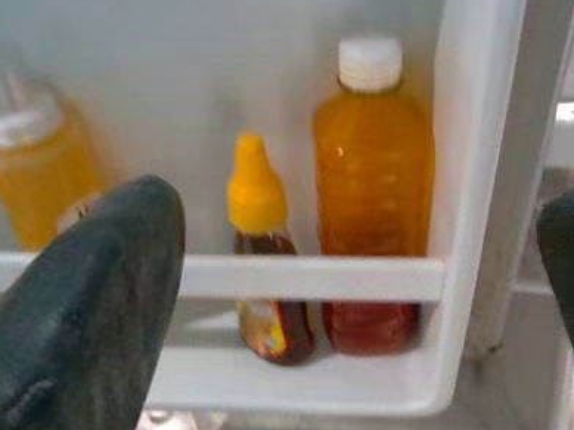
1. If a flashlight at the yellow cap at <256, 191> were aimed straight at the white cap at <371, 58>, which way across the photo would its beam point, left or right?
Right.
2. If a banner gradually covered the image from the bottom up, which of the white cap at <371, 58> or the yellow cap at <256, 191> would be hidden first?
The yellow cap.
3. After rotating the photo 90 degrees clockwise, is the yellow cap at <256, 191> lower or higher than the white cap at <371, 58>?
Higher.
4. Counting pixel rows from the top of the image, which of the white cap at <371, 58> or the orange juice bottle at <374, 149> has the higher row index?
The orange juice bottle.
